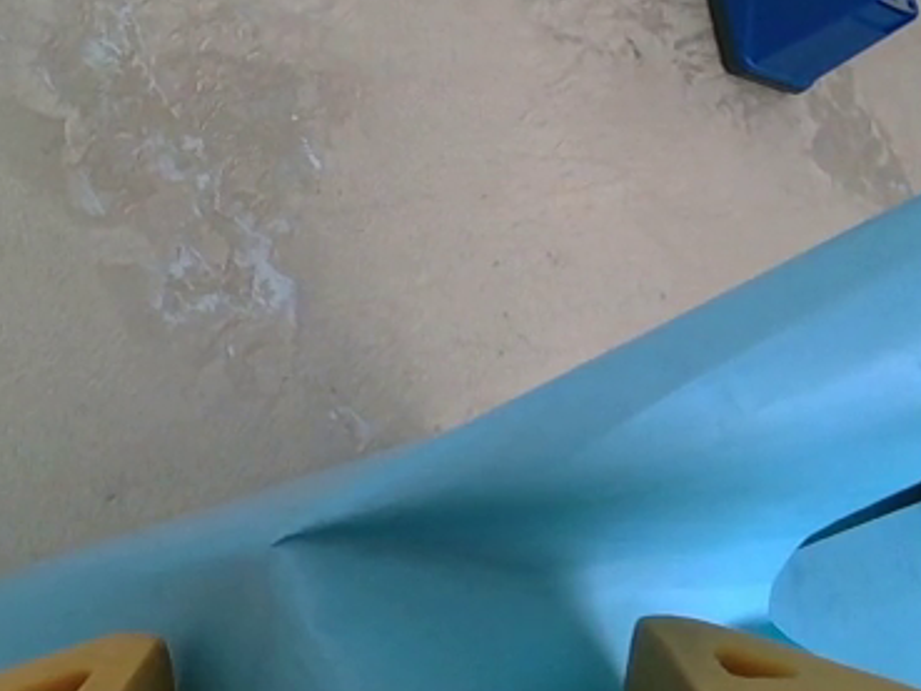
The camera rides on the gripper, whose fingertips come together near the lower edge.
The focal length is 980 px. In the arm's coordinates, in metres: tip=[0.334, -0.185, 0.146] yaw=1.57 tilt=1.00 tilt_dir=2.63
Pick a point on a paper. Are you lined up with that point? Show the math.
Paper: pixel (398, 629)
Spot straight below the gripper: (392, 667)
Offset right in the picture ≈ -0.010 m
Offset up in the picture ≈ 0.003 m
Picture right, in the arm's axes = (cos(yaw), sin(yaw)) = (cos(1.57), sin(1.57)) = (0.001, 1.000)
Picture up, in the arm's axes = (-sin(yaw), cos(yaw)) = (-1.000, 0.001)
Move = offset right × picture right + offset up × picture up = -0.010 × (0.001, 1.000) + 0.003 × (-1.000, 0.001) = (-0.003, -0.010) m
Target = tip + move = (0.334, -0.185) + (-0.003, -0.010) = (0.331, -0.195) m
Length of the move = √((-0.003)² + (-0.010)²) = 0.010 m
Lined up (within 0.02 m)? 0.010 < 0.02, so yes
